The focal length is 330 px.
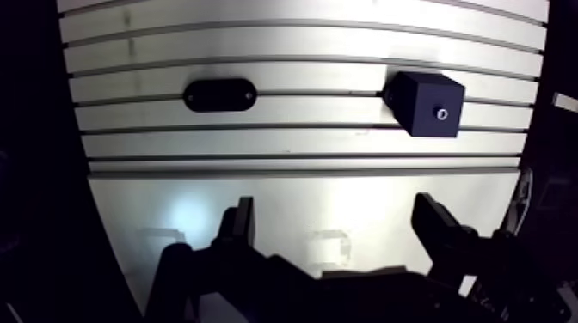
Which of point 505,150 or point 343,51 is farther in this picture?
point 505,150

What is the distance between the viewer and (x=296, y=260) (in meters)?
0.597

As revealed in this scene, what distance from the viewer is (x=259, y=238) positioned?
571 millimetres

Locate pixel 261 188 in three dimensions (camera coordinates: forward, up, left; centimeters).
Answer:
(52.0, -3.7, 2.3)

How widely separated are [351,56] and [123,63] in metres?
0.330

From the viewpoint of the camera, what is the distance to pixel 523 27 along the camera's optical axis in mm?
393

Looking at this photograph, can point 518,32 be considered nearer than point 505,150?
Yes

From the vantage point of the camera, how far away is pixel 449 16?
39.8 centimetres

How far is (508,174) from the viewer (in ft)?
1.673

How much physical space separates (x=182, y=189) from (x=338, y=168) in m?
0.251

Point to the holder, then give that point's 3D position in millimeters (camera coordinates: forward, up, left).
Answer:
(219, 95), at (445, 95, 78)

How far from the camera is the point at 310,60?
0.441 meters

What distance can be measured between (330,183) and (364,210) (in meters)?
0.084

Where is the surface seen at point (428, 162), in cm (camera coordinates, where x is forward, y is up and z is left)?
(51.2, 0.4, -25.5)

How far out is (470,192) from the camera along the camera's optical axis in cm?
52.9

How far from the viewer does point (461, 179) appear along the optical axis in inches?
20.29

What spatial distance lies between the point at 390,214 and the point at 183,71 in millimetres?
411

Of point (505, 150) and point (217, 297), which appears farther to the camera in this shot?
point (217, 297)

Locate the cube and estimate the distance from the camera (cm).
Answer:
(425, 104), 39.1 cm
